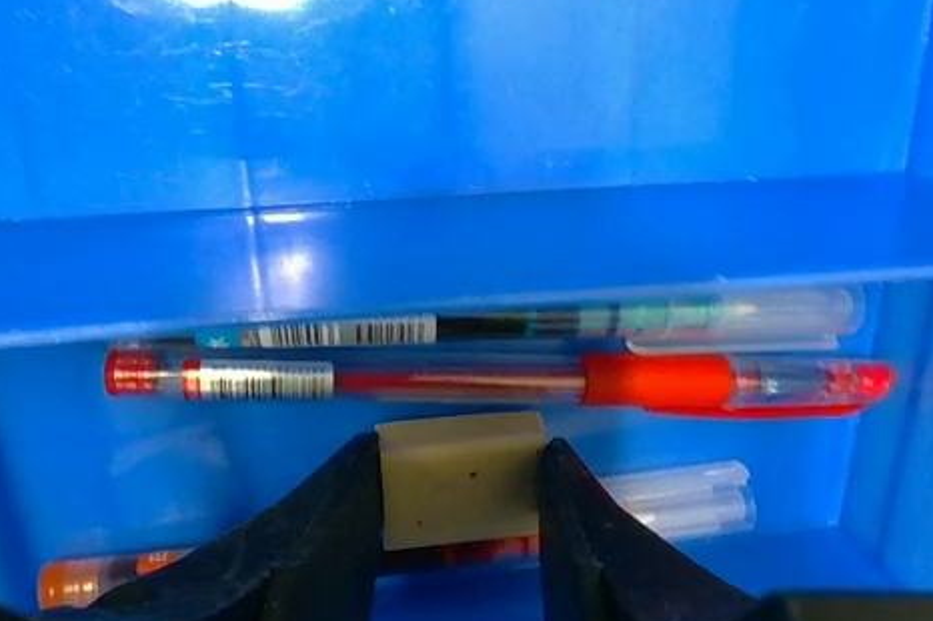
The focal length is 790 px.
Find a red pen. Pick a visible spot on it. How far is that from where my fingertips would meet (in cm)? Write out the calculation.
Where the fingertips would meet: at (459, 455), depth ≈ 14.9 cm
Red pen: at (697, 385), depth ≈ 15.0 cm
Forward = object depth − fingertip depth = 15.0 − 14.9 = 0.1 cm
Right of the fingertips ≈ 4.6 cm
Down from the fingertips ≈ -1.3 cm
Straight-line distance = √(forward² + right² + down²) = √(0.1² + 4.6² + (-1.3)²) = 4.8 cm
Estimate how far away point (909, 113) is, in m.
0.146
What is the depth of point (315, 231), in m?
0.117
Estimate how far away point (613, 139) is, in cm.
13.8
